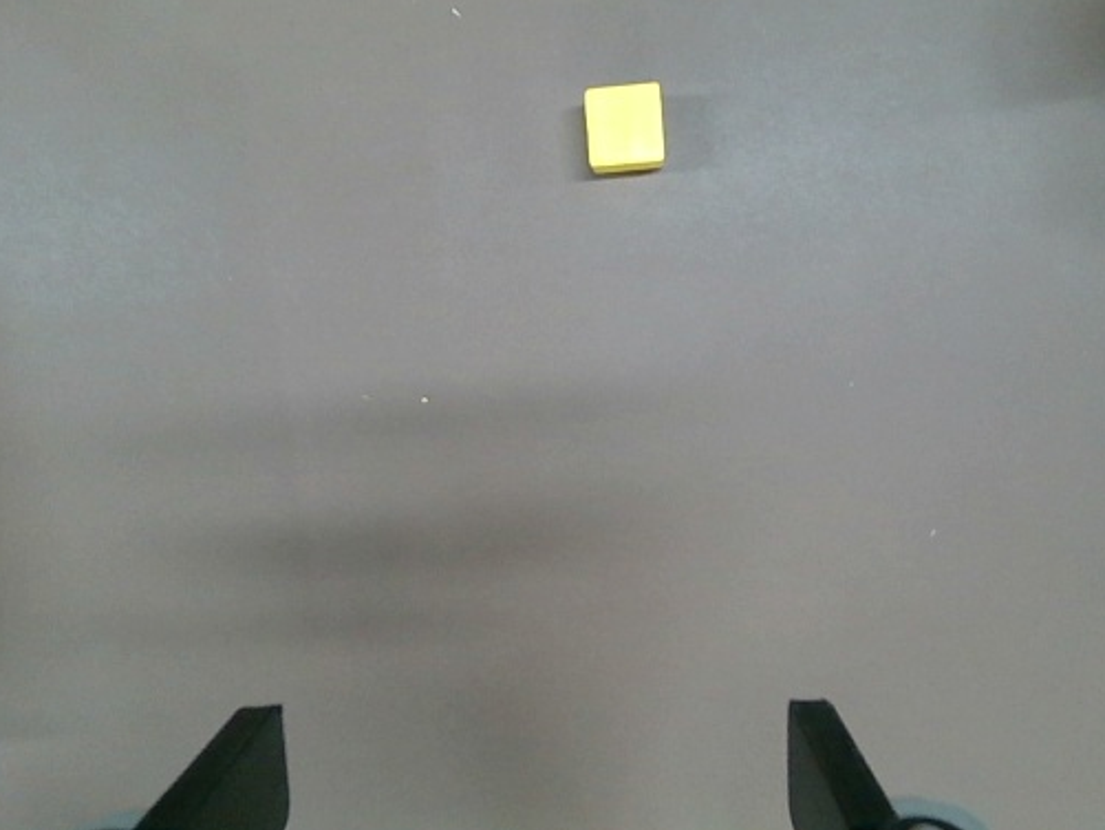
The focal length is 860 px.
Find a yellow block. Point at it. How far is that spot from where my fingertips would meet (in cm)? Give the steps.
Where the fingertips would meet: at (538, 718), depth ≈ 16.4 cm
Yellow block: at (625, 111), depth ≈ 55.4 cm
Forward = object depth - fingertip depth = 55.4 - 16.4 = 39.0 cm
Right of the fingertips ≈ 3.1 cm
Down from the fingertips ≈ -25.2 cm
Total distance = √(forward² + right² + down²) = √(39.0² + 3.1² + (-25.2)²) = 46.5 cm
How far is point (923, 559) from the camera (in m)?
0.63
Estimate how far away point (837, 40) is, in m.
0.58
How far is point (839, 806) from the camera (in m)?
0.12
